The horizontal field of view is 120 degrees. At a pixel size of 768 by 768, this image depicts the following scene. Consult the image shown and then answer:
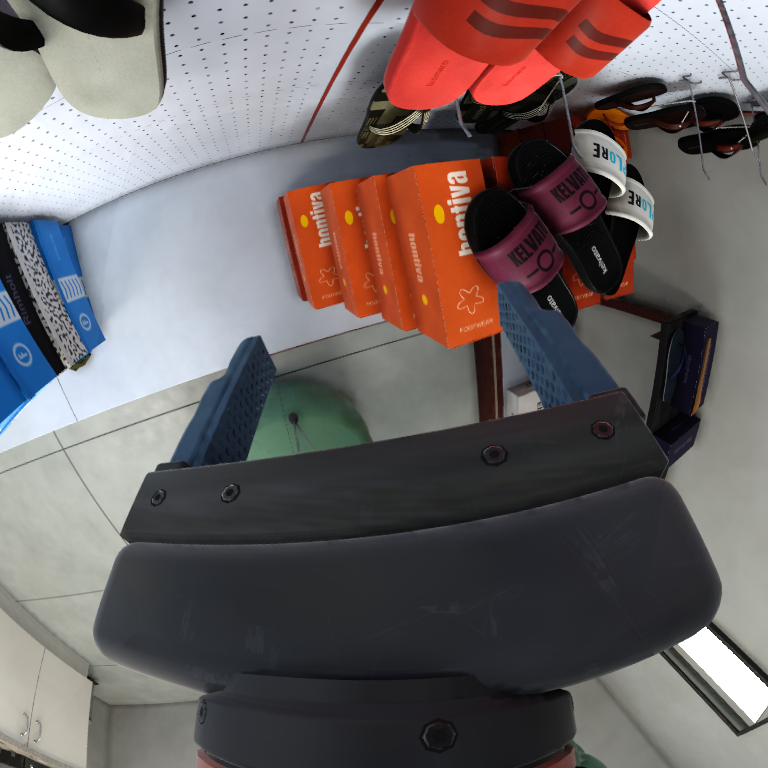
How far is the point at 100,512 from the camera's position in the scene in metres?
1.096

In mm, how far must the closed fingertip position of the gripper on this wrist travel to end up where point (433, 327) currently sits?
409

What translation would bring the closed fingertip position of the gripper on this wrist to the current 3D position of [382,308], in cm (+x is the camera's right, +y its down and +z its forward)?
(-0.1, -11.9, 53.0)

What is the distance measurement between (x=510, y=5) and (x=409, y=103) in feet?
0.553

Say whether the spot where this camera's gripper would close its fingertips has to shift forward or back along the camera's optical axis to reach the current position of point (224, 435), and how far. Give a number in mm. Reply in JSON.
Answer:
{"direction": "back", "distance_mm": 41}

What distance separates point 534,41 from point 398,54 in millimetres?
108

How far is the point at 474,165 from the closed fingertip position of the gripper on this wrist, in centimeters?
41.1

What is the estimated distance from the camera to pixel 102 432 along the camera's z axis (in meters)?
1.010

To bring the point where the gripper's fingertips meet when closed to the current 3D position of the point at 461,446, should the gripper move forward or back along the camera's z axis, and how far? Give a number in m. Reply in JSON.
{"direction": "back", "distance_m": 0.088}

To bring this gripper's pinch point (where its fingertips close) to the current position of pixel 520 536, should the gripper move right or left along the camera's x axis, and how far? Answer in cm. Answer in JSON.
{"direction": "right", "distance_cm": 2.1}

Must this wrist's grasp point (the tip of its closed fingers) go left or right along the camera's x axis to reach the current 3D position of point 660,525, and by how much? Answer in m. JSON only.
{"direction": "right", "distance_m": 0.042}

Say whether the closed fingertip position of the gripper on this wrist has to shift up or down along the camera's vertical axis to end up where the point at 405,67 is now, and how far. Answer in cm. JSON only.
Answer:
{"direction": "up", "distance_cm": 23.4}

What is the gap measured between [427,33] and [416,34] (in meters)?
0.012

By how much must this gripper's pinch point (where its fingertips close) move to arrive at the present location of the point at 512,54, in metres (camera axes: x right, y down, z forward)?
(0.090, -0.202, 0.015)

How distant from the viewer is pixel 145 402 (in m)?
1.037

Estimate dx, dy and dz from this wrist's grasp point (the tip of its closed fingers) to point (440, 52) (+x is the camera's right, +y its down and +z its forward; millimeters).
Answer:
(48, -244, 55)

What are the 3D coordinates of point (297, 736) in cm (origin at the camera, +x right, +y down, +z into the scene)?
(-0.9, 3.7, 2.4)

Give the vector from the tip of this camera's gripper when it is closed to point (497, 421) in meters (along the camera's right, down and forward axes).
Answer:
(0.023, 0.031, -0.086)

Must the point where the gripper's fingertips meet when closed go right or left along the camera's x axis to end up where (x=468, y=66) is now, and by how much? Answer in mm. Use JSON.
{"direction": "right", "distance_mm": 76}

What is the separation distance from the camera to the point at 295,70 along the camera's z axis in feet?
1.224
